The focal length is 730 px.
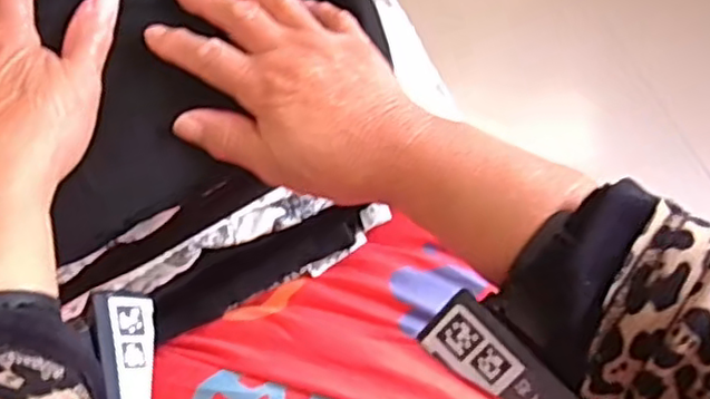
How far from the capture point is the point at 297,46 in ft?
1.177

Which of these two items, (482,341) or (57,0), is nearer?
(482,341)

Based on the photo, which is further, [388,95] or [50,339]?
[388,95]

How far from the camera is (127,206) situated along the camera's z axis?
0.362 m

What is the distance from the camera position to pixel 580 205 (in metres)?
0.296

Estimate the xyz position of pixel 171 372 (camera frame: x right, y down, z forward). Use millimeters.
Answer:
(-130, 122, 512)

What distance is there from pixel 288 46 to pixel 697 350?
0.727ft

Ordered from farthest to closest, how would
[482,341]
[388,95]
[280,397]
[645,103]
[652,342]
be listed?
[645,103] → [280,397] → [388,95] → [482,341] → [652,342]

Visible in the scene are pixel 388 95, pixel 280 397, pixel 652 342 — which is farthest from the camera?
pixel 280 397

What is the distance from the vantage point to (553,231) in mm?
295

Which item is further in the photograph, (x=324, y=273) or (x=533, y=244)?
(x=324, y=273)

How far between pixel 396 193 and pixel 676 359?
0.127 m

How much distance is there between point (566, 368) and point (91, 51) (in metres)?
0.278

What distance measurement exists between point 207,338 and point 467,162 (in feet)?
0.943

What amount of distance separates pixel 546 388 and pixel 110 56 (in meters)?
0.273

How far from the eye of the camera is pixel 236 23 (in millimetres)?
368

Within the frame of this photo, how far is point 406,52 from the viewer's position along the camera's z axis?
65.5 cm

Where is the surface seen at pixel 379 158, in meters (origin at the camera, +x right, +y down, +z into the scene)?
(0.011, -0.018, 0.322)

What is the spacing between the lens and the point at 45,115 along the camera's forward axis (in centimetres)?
34.3

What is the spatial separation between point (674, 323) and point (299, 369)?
0.974ft

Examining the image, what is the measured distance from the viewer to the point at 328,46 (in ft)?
1.195

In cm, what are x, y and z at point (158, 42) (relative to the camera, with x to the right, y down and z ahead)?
(-10.3, -8.2, 37.6)

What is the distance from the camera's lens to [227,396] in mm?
504
